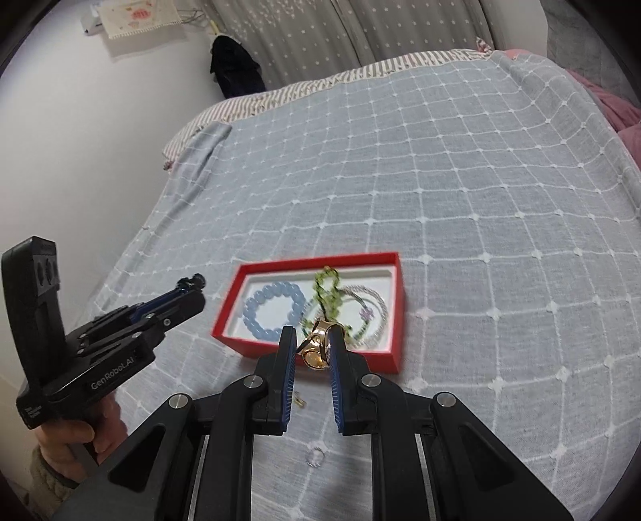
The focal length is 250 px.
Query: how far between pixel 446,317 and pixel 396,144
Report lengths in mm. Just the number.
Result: 420
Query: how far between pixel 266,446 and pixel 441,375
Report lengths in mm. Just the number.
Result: 174
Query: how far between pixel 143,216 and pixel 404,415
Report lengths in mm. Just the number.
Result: 1941
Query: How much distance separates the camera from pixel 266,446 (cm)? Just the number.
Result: 18.9
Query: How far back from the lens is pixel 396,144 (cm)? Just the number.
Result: 47.0
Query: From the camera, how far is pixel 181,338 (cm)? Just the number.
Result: 32.7
